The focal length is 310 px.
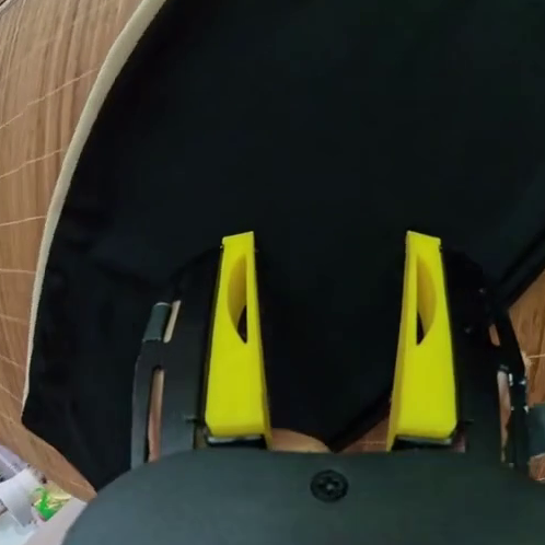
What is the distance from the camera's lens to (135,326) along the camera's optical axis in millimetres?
288

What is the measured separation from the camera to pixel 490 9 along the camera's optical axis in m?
0.13

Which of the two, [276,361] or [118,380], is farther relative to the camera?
[118,380]

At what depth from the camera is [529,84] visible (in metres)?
0.14

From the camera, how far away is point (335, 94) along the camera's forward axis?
0.612ft

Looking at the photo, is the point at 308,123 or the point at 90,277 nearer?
the point at 308,123

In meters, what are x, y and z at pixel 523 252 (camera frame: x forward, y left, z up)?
(0.169, -0.175, 0.011)

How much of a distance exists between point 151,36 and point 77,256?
21.7 cm

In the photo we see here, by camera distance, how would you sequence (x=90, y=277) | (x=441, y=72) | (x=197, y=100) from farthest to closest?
1. (x=90, y=277)
2. (x=197, y=100)
3. (x=441, y=72)

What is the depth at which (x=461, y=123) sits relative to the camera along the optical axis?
0.17 meters

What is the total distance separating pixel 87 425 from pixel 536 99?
0.60 metres

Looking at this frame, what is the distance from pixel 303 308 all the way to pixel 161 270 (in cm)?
12.5

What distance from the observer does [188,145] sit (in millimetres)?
227

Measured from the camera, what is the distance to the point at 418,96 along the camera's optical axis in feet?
0.56

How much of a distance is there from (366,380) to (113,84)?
1.054ft

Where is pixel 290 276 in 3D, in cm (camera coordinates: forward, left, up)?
(22.7, -1.3, -0.3)

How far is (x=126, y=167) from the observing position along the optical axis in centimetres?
24.8

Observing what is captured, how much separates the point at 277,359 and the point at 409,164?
0.18 m

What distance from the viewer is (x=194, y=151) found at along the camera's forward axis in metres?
0.23

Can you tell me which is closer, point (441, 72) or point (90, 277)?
point (441, 72)

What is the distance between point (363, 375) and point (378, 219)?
4.79 inches

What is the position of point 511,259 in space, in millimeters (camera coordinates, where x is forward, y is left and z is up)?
(173, -166, 6)

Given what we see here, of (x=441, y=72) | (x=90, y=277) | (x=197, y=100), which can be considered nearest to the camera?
(x=441, y=72)
